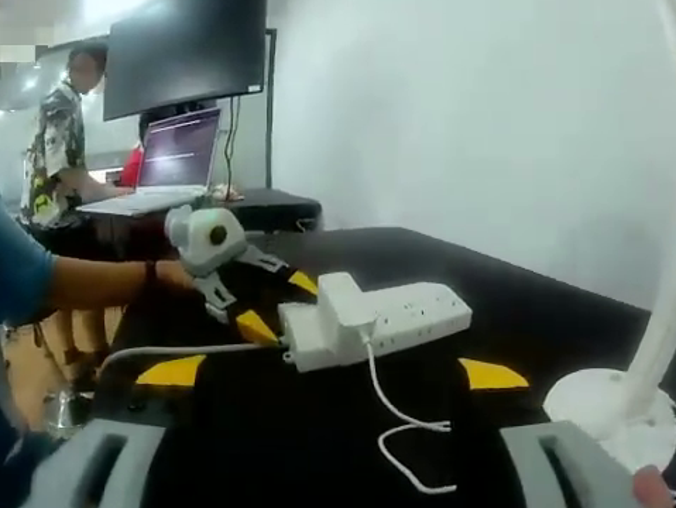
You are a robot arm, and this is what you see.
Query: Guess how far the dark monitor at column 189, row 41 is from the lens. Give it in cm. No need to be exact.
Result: 59 centimeters
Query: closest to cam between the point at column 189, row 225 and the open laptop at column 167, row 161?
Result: the point at column 189, row 225
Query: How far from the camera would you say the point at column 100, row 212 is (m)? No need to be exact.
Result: 0.53 meters
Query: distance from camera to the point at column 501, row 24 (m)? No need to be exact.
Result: 0.45 meters
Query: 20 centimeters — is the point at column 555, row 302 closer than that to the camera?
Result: no
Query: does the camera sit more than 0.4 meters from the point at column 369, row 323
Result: no
